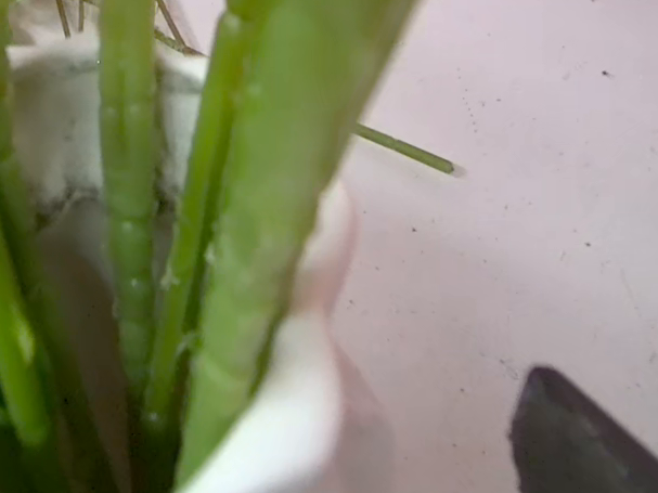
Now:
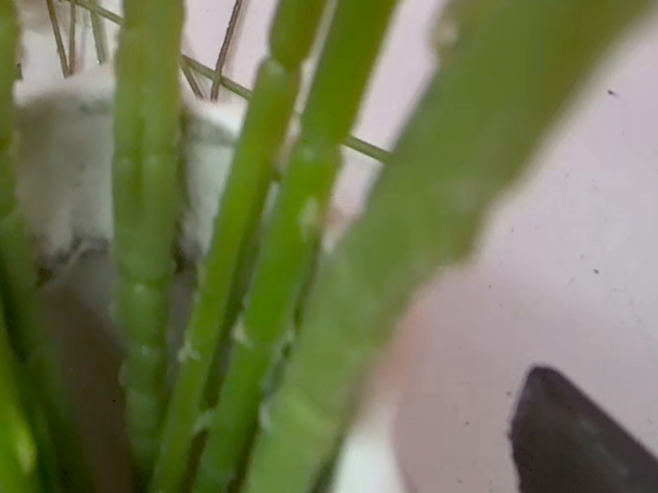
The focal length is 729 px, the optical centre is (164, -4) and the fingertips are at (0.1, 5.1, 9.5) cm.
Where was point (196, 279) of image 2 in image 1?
[175, 215]
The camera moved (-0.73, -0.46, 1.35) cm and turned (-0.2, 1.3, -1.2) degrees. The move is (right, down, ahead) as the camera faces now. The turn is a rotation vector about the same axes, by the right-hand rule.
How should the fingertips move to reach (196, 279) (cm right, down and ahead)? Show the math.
Match in image 1: (175, 215)
Lens distortion: small
Corrected for the turn = (175, 215) rotated by (0.2, -1.3, 1.2) degrees = (154, 212)
Parallax in y = 212 - 279 = -67 px
Pixels from centre = 212 - (-4) = 216 px
Depth = (focal length × move down - pixels from centre × move ahead) / parallax = (729 × (-0.46) - 216 × 1.35) / (-67) = (-335.34 - 291.6) / (-67) = -626.94 / (-67) = 9.4 cm
Right of the camera ≈ 0.4 cm
Down from the camera ≈ 3.4 cm
From the fingertips = (right, down, depth) - fingertips = (0.4, 3.4, 9.4) - (0.1, 5.1, 9.5) = (0.3, -1.7, -0.1) cm
Between the fingers? maybe
